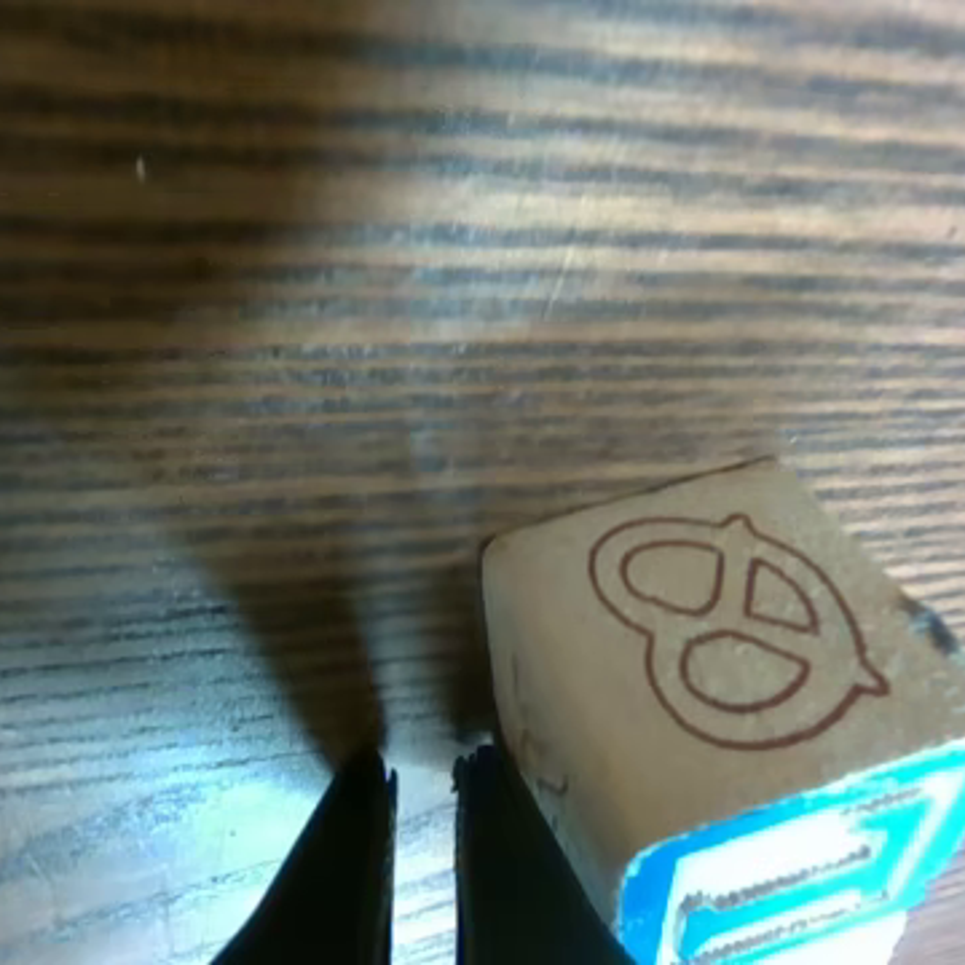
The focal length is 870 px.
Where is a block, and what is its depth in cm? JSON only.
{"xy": [759, 727], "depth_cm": 6.7}
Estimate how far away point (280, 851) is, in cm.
10.2
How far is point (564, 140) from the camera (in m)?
0.057
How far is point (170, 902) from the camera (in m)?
0.103
